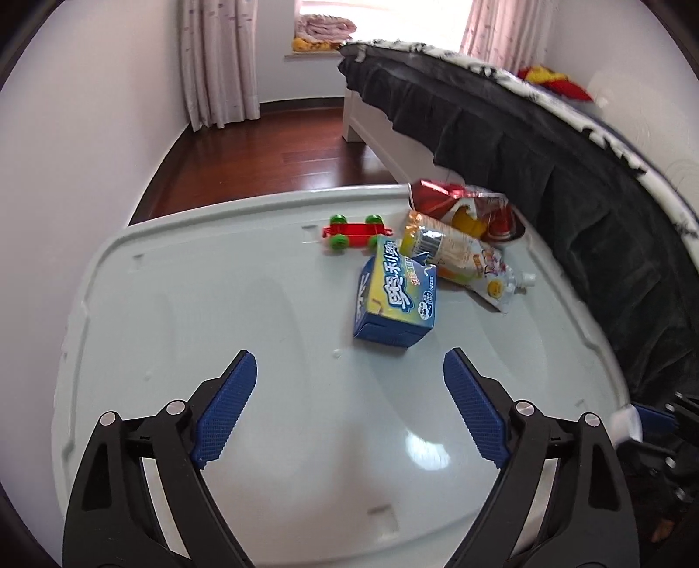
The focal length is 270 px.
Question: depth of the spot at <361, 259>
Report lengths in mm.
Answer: The distance between the lens and the spot at <361, 259> is 276 millimetres.

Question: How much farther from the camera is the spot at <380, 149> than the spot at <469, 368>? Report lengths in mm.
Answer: From the viewpoint, the spot at <380, 149> is farther than the spot at <469, 368> by approximately 814 millimetres.

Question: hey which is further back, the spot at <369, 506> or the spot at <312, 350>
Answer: Looking at the spot at <369, 506> and the spot at <312, 350>, the one further back is the spot at <312, 350>.

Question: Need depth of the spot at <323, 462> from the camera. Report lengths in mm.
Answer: The camera sees the spot at <323, 462> at a depth of 157 millimetres.

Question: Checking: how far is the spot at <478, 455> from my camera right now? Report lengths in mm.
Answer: Looking through the camera, the spot at <478, 455> is about 161 millimetres away.

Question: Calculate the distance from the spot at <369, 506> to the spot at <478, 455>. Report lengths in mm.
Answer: The actual distance between the spot at <369, 506> and the spot at <478, 455> is close to 91 millimetres.

